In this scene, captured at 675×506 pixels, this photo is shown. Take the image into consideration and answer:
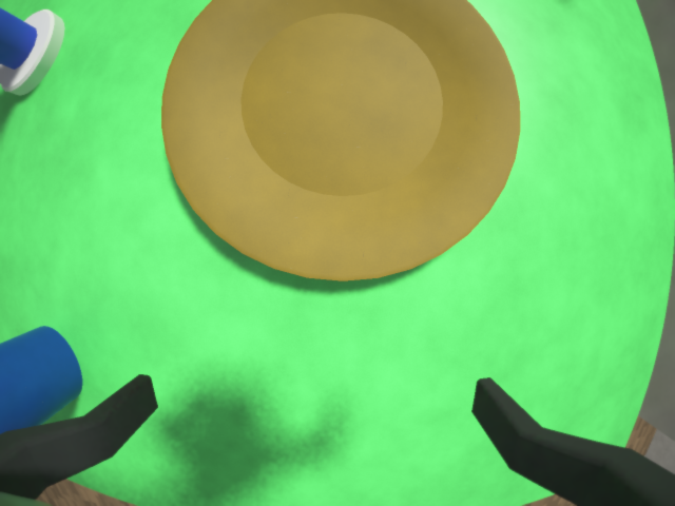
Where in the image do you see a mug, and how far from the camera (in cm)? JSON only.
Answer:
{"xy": [36, 377], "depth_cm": 16.3}

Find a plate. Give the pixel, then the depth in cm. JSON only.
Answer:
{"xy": [341, 130], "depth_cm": 19.8}

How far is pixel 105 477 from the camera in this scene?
231mm

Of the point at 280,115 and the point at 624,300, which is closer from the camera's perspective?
the point at 280,115

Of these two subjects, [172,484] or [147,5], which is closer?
[147,5]

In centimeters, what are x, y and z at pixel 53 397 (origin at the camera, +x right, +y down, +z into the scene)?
(-23.0, 11.7, 17.6)

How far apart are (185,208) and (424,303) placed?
175 millimetres

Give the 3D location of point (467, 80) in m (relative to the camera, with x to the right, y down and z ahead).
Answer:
(0.088, -0.117, 0.189)

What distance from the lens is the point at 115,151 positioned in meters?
0.200

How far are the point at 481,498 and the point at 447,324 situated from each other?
0.204 m

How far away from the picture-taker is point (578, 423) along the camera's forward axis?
0.232m

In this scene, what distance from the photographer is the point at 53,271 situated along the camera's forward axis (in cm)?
20.8

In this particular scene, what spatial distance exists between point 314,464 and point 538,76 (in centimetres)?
35.9

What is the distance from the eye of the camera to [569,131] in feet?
0.668

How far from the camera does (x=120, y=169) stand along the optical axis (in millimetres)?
201

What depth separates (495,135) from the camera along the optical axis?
0.187m

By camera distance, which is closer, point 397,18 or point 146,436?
point 397,18

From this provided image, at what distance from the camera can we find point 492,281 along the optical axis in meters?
0.215

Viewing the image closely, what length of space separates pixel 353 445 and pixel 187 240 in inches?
7.77
